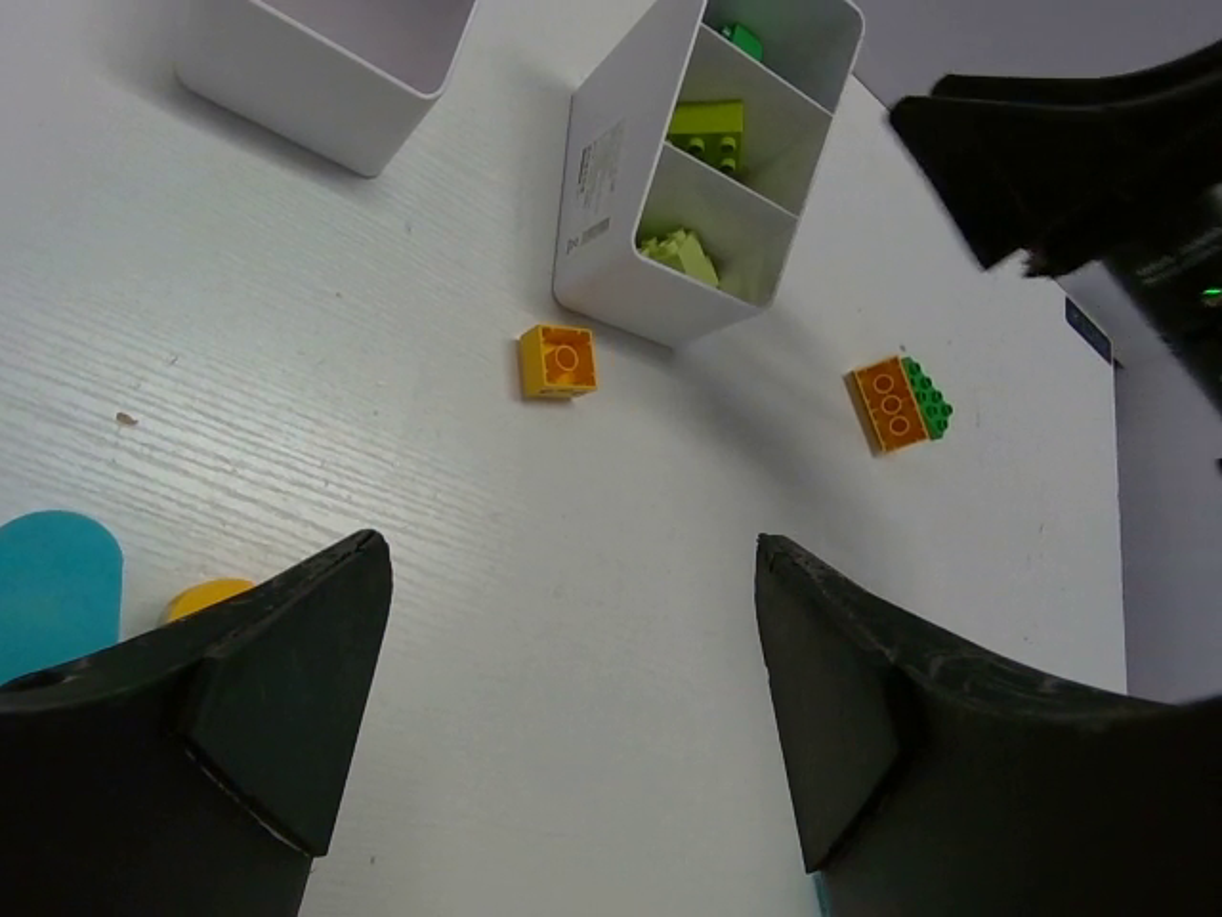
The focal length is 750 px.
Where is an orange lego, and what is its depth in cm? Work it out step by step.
Pixel: (554, 354)
Endpoints: (520, 362), (594, 362)
Size in pixels = 594 - 520 = 74 px
Real size ≈ 3.8 cm
Depth = focal length × real size / size in pixels = 750 × 3.8 / 74 = 38.5 cm
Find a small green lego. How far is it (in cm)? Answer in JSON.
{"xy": [707, 128], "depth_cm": 37.6}
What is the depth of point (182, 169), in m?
0.31
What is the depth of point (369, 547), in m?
0.14
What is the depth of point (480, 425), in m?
0.36
